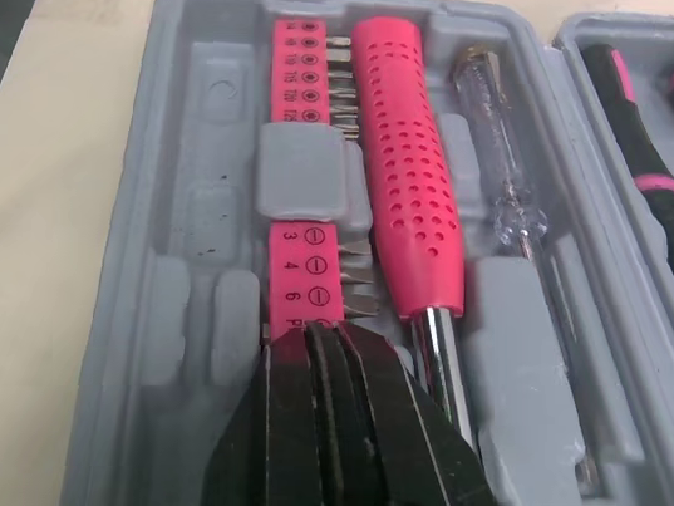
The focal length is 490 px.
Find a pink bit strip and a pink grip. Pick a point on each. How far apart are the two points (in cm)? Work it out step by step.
Pink bit strip: pixel (301, 253), depth: about 11.3 cm
Pink grip: pixel (399, 173), depth: about 12.4 cm
Offset in the image plane: about 3.2 cm
Depth offset = 12.4 - 11.3 = 1.1 cm
Total distance = sqrt(offset in the image plane^2 + depth offset^2) = sqrt(3.2^2 + 1.1^2) = 3.4 cm
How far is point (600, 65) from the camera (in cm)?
15.9
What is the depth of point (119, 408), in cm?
9.5
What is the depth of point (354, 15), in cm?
15.8
